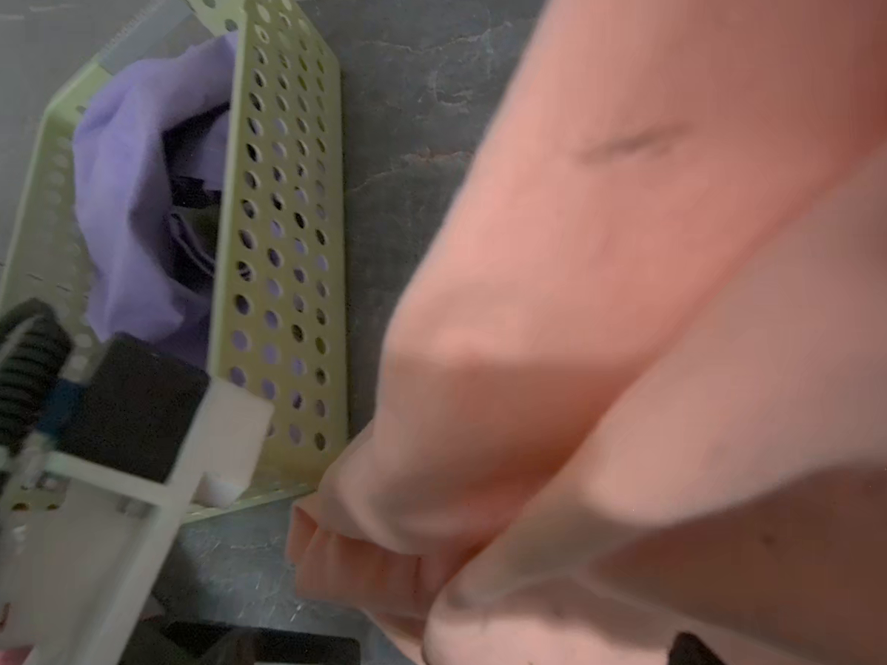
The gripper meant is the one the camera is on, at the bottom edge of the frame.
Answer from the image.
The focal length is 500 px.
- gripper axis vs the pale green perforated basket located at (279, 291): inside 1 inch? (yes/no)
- No.
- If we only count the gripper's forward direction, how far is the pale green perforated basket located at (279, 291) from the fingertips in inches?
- 6.2 inches.
